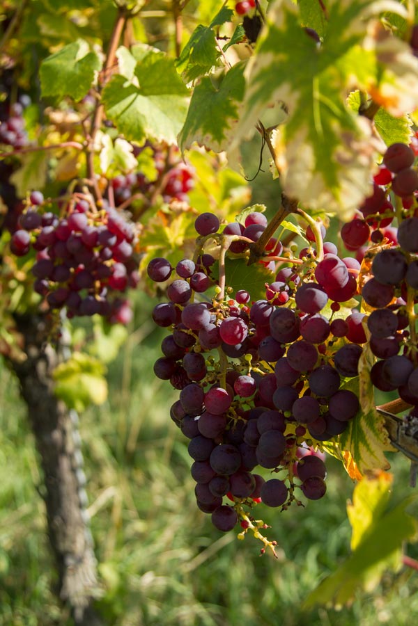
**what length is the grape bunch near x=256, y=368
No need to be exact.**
19 centimetres

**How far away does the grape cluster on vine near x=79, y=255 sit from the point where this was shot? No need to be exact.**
81 centimetres

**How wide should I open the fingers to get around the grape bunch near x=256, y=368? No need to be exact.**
12 centimetres

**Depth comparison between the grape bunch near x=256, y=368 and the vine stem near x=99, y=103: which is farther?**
the vine stem

